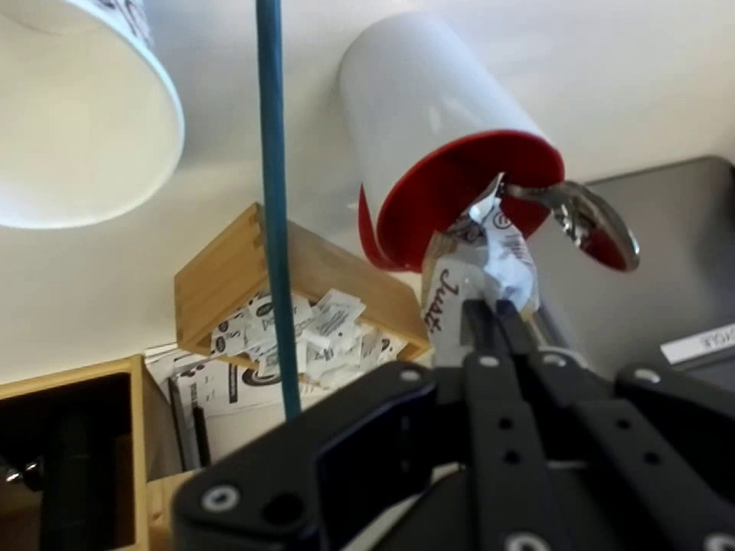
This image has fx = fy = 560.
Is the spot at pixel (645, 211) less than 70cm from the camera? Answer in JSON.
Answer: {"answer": true}
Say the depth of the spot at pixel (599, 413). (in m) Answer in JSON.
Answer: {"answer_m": 0.099}
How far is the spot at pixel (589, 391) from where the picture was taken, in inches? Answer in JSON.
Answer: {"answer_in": 4.4}
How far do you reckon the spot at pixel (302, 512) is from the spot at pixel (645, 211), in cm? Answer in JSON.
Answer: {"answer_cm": 39.9}
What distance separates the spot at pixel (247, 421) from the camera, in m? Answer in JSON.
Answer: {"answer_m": 0.565}
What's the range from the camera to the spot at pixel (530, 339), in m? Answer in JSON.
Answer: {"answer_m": 0.139}
